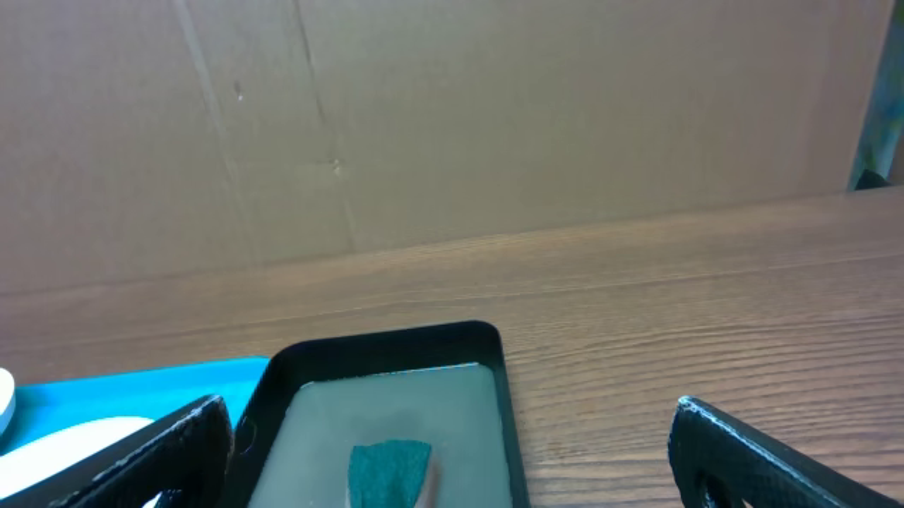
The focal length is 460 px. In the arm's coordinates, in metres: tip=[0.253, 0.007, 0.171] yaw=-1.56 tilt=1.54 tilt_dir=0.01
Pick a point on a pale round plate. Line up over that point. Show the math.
Pale round plate: pixel (64, 440)
Where the gripper would land: below the picture
Gap right in the picture: about -0.321 m
Gap up in the picture: about 0.175 m
Picture right, in the arm's axes = (cos(yaw), sin(yaw)) = (cos(-1.56), sin(-1.56)) = (0.011, -1.000)
Picture up, in the arm's axes = (-sin(yaw), cos(yaw)) = (1.000, 0.011)
Move = gap right * picture right + gap up * picture up = -0.321 * (0.011, -1.000) + 0.175 * (1.000, 0.011) = (0.171, 0.323) m
New position = tip + move = (0.253, 0.007) + (0.171, 0.323) = (0.424, 0.330) m
Length of the move = sqrt(0.171^2 + 0.323^2) = 0.365 m
Lined up already (within 0.02 m)? 0.365 >= 0.02, so no
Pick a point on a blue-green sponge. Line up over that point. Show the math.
Blue-green sponge: pixel (389, 473)
Where the gripper would land: below the picture
Gap right in the picture: about -0.057 m
Gap up in the picture: about 0.111 m
Picture right, in the arm's axes = (cos(yaw), sin(yaw)) = (cos(-1.56), sin(-1.56)) = (0.011, -1.000)
Picture up, in the arm's axes = (-sin(yaw), cos(yaw)) = (1.000, 0.011)
Move = gap right * picture right + gap up * picture up = -0.057 * (0.011, -1.000) + 0.111 * (1.000, 0.011) = (0.110, 0.058) m
New position = tip + move = (0.253, 0.007) + (0.110, 0.058) = (0.363, 0.065) m
Length of the move = sqrt(0.110^2 + 0.058^2) = 0.124 m
Lined up already (within 0.02 m)? 0.124 >= 0.02, so no
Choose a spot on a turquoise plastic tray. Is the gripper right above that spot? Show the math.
Turquoise plastic tray: pixel (156, 380)
Where the gripper would land: below the picture
Gap right in the picture: about -0.297 m
Gap up in the picture: about 0.250 m
Picture right, in the arm's axes = (cos(yaw), sin(yaw)) = (cos(-1.56), sin(-1.56)) = (0.011, -1.000)
Picture up, in the arm's axes = (-sin(yaw), cos(yaw)) = (1.000, 0.011)
Move = gap right * picture right + gap up * picture up = -0.297 * (0.011, -1.000) + 0.250 * (1.000, 0.011) = (0.247, 0.300) m
New position = tip + move = (0.253, 0.007) + (0.247, 0.300) = (0.500, 0.307) m
Length of the move = sqrt(0.247^2 + 0.300^2) = 0.389 m
Lined up (within 0.02 m)? 0.389 >= 0.02, so no
